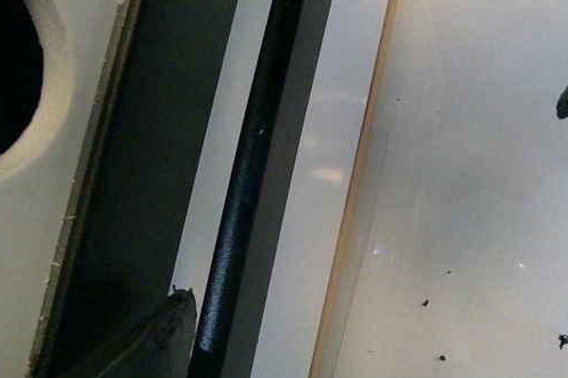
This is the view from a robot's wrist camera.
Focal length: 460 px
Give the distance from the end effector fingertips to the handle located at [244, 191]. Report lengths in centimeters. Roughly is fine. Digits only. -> 4
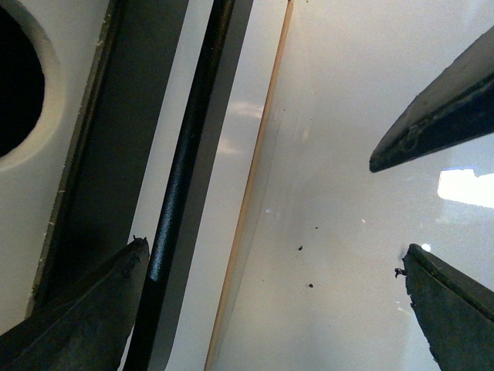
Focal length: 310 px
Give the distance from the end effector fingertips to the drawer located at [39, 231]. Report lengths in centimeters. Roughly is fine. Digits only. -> 7
